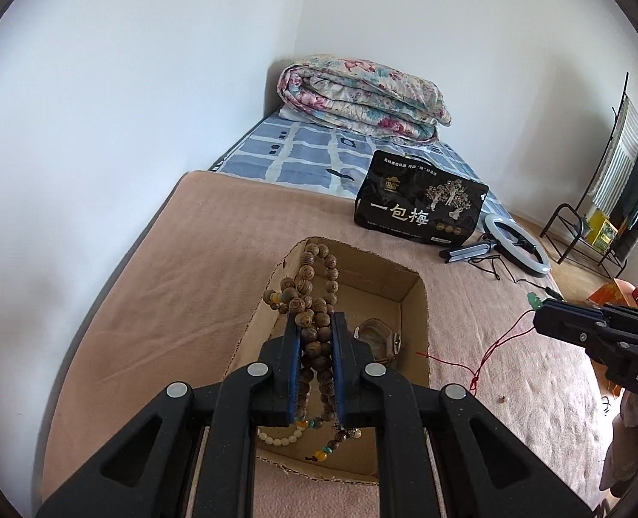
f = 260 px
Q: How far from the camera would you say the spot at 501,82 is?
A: roughly 1.064 meters
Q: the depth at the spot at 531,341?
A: roughly 0.349 meters
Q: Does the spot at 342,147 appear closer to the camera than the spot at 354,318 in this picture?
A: no
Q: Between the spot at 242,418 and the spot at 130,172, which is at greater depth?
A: the spot at 130,172
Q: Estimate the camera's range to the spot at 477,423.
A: roughly 0.052 meters
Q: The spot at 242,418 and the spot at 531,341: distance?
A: roughly 0.518 meters
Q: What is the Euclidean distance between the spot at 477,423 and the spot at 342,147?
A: roughly 0.878 meters
